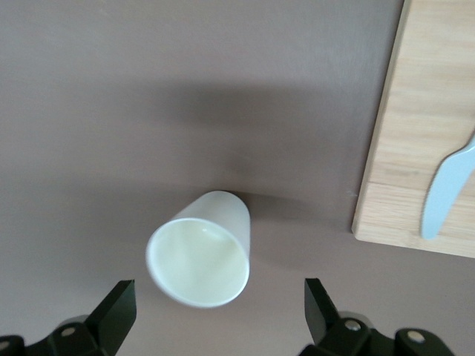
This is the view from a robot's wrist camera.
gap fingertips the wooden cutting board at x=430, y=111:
19 centimeters
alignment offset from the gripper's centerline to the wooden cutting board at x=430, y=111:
right 15 centimeters, up 10 centimeters
